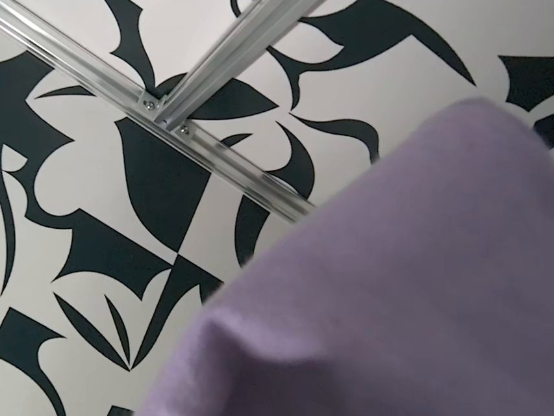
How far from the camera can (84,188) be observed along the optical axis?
1.815 ft

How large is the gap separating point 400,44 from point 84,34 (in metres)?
0.367

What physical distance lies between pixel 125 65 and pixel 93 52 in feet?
0.164

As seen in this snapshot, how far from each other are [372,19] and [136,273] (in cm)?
39.8

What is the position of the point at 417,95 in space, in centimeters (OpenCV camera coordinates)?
(12.2, -10.1, 47.1)

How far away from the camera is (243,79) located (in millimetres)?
516

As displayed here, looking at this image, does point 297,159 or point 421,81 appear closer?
point 421,81

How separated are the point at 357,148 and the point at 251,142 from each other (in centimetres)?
14.1

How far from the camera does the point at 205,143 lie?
643 mm

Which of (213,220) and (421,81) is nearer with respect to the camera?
(421,81)

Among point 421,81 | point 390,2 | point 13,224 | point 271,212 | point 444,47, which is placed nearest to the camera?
point 390,2

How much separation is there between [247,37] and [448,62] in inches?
6.61

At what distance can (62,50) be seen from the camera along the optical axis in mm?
532

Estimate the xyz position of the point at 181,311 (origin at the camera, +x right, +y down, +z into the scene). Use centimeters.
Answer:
(-13.7, 13.9, 61.4)

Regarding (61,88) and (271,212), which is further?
(271,212)

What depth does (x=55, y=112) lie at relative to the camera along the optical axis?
1.778ft

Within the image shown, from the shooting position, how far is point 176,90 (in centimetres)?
54.0

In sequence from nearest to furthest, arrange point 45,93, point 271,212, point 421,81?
point 421,81 → point 45,93 → point 271,212

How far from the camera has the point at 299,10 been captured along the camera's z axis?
14.38 inches

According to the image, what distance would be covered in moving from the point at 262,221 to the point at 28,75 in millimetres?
407

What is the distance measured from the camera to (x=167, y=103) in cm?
55.5

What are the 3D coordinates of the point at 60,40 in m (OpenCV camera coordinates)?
(-0.288, -0.214, 0.529)

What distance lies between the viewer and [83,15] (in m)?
0.486
